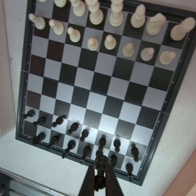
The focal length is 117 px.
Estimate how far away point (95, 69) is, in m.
0.179
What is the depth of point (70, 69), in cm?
18.6
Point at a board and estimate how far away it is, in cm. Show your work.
Location: (96, 84)
Edges: (23, 51), (174, 100)
Size in the image = sqrt((174 - 23)**2 + (100 - 51)**2) = 159 px
Real size ~ 24.6 cm
Distance = focal length * real size / size in the image = 117 * 24.6 / 159 = 18.1 cm
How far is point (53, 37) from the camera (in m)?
0.182
